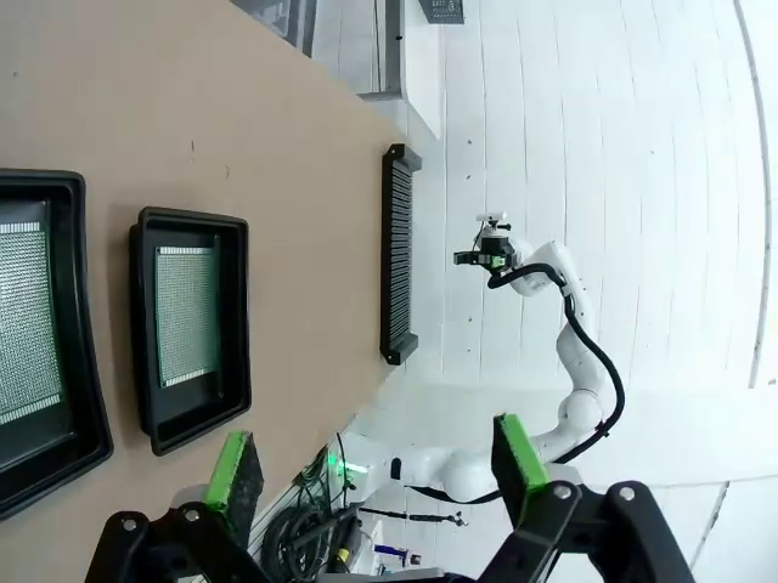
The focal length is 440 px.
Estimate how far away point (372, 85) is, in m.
2.16
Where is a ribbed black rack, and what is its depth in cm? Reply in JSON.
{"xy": [401, 160], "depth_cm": 91.9}
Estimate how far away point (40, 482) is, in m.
0.19
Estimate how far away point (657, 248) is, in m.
1.82
